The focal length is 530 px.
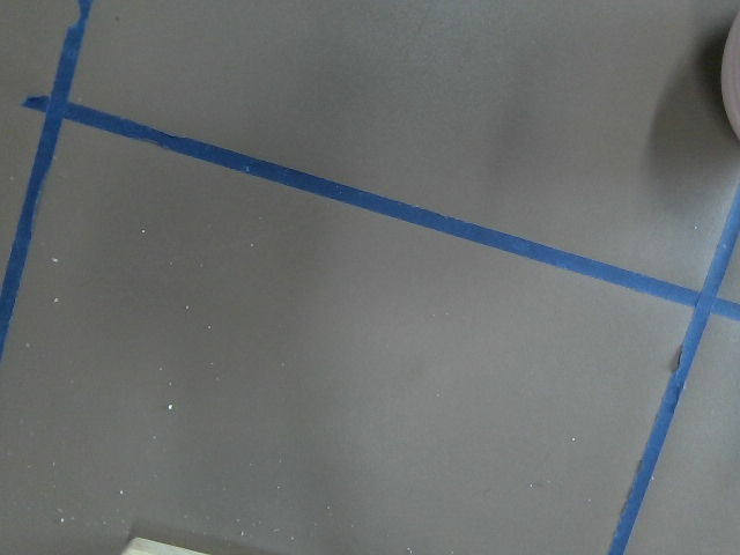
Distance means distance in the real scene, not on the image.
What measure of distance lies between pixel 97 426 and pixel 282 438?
11.1 cm

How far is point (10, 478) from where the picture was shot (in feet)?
1.060

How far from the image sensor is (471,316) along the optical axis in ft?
1.058

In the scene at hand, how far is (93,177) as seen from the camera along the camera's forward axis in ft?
1.008

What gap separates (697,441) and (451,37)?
0.290m

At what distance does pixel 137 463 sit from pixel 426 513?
0.591 ft

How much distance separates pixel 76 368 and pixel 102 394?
22mm

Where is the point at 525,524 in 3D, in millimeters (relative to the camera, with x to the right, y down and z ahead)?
(97, 157, 336)

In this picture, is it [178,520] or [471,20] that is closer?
[471,20]

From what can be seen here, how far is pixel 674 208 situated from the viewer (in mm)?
320

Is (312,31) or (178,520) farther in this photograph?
(178,520)

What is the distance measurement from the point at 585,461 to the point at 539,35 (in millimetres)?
259

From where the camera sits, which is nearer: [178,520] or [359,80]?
[359,80]

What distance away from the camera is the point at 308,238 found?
1.032 feet

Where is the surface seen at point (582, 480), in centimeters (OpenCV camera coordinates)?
(13.2, 12.8, 33.5)

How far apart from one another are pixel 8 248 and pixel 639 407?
0.391m

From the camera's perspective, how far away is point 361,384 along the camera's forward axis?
324 millimetres

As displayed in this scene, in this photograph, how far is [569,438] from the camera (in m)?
0.332

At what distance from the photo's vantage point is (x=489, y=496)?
334 millimetres

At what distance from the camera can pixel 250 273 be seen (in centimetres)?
31.6

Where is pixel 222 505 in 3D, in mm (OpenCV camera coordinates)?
(-92, 142, 329)
